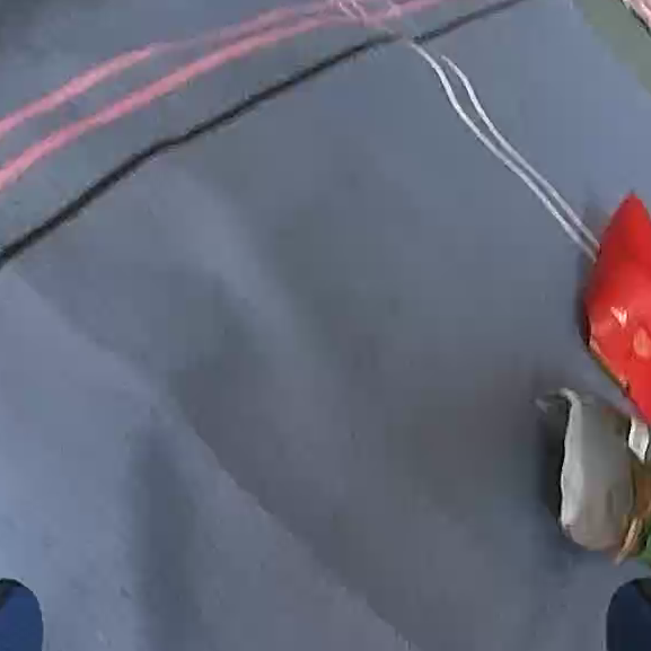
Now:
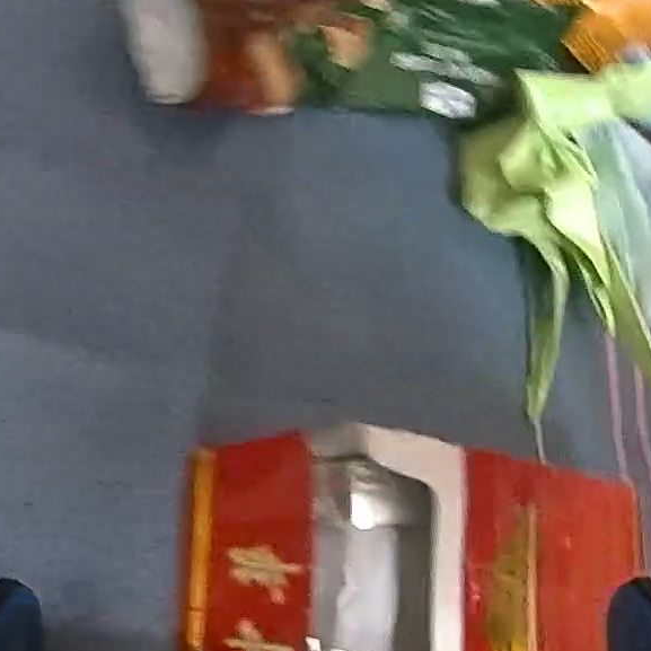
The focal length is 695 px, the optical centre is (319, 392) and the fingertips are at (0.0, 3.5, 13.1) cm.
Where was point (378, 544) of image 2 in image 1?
out of view
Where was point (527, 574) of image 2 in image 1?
out of view
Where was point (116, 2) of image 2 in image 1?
[551, 422]
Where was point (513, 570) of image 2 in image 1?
out of view
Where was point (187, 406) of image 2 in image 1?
out of view
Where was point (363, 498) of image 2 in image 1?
out of view
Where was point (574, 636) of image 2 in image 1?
out of view
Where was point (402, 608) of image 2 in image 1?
out of view
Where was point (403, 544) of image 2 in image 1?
out of view
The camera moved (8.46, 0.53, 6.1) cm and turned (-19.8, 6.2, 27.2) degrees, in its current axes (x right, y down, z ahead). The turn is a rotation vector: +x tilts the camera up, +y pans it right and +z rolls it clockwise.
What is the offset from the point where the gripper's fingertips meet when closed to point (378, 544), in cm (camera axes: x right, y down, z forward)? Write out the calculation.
Same point in image 1: out of view, so can't triangulate
Depth ≈ 11.6 cm
Right of the camera = (x - centre x) × depth / focal length = (378 - 319) × 11.6 / 695 = 1.0 cm
Down from the camera = (y - centre y) × depth / focal length = (544 - 392) × 11.6 / 695 = 2.5 cm
From the fingertips = (right, down, depth) - fingertips = (1.0, 2.5, 11.6) - (0.0, 3.5, 13.1) = (1.0, -1.0, -1.5) cm
Between the fingers? maybe
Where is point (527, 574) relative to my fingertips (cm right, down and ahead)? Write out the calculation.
Same point in image 1: out of view, so can't triangulate
Depth ≈ 12.4 cm
Right of the camera ≈ 3.9 cm
Down from the camera ≈ 3.4 cm
From the fingertips = (right, down, depth) - fingertips = (3.9, 3.4, 12.4) - (0.0, 3.5, 13.1) = (3.9, -0.1, -0.7) cm
Between the fingers? maybe
